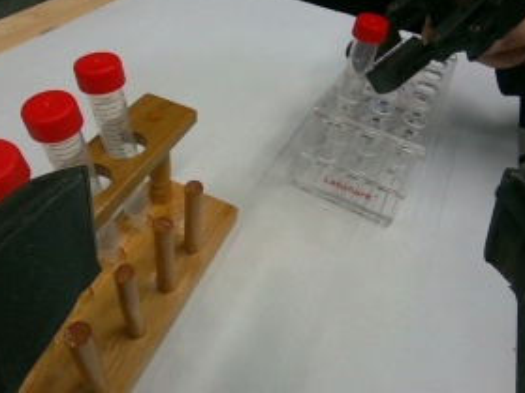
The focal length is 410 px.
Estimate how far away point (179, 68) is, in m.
0.429
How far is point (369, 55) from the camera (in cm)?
26.7
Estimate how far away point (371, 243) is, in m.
0.291
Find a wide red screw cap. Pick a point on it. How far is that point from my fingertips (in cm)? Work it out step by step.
Where the fingertips would meet: at (286, 195), depth: about 11.4 cm
Wide red screw cap: at (51, 110), depth: about 15.5 cm
Forward = object depth - fingertip depth = 15.5 - 11.4 = 4.1 cm
Right of the fingertips: about -8.6 cm
Down from the fingertips: about -3.0 cm
Distance = sqrt(forward^2 + right^2 + down^2) = sqrt(4.1^2 + (-8.6)^2 + (-3.0)^2) = 10.0 cm
